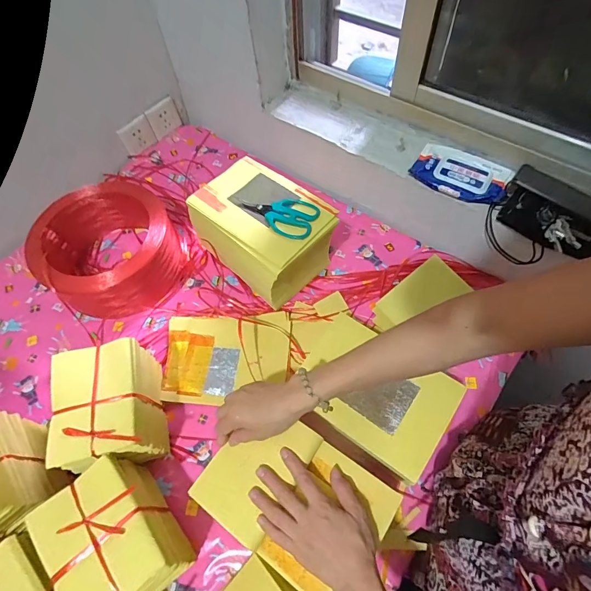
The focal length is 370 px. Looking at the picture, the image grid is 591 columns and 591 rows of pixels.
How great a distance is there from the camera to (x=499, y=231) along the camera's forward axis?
644 millimetres

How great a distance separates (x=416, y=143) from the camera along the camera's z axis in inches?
29.30

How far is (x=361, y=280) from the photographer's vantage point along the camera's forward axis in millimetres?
749

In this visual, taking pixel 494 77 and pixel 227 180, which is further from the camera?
pixel 494 77

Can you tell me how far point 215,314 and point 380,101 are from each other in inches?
21.33

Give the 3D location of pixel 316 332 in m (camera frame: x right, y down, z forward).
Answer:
(0.040, 0.071, 0.703)

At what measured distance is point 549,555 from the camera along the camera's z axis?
24.4 centimetres

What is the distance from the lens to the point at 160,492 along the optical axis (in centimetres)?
57.7

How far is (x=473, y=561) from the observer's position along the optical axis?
14.57 inches

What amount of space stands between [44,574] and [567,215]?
87.4cm

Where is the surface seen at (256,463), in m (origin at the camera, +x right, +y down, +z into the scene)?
(-0.052, 0.224, 0.490)

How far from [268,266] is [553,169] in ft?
1.660

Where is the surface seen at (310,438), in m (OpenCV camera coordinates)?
(0.020, 0.194, 0.501)

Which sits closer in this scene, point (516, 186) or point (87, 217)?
point (516, 186)

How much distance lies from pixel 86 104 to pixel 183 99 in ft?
0.802

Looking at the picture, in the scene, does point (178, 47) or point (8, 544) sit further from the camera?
point (178, 47)

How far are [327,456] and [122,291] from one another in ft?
1.575

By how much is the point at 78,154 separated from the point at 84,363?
29.69 inches

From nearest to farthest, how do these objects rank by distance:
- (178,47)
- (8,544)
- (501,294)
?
(501,294)
(8,544)
(178,47)

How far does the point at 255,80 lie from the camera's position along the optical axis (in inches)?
31.56

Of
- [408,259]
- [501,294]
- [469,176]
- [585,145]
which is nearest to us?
[501,294]

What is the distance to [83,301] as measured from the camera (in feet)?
2.363

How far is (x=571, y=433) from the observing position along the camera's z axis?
264 mm
